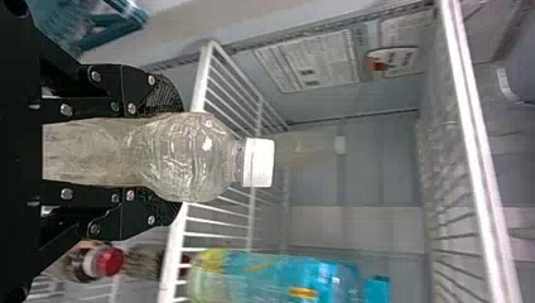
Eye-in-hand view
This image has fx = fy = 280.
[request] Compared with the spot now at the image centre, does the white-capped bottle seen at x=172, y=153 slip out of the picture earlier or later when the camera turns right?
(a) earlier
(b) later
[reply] (a)
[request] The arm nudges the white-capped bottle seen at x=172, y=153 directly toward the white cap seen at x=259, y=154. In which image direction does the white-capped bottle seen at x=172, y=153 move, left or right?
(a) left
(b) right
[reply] (b)
